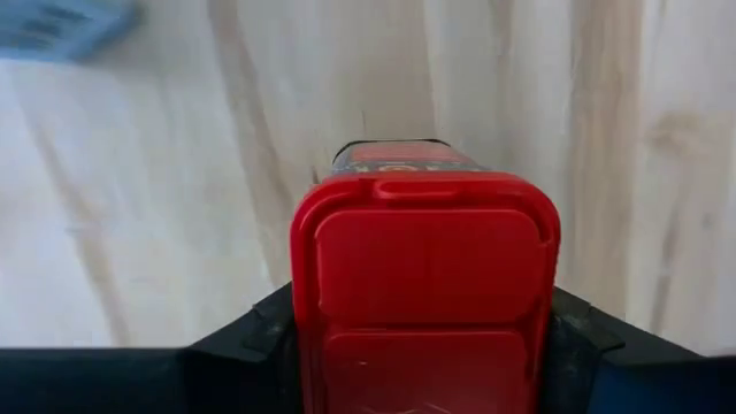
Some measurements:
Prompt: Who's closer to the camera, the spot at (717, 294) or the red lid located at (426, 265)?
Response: red lid located at (426, 265)

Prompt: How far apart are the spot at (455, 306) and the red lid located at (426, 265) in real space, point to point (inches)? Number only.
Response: 0.4

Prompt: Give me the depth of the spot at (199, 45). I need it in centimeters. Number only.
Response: 15.7

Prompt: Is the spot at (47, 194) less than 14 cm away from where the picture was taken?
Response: No.

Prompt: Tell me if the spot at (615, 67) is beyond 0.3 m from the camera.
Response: No.

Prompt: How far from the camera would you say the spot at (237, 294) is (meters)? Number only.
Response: 0.194

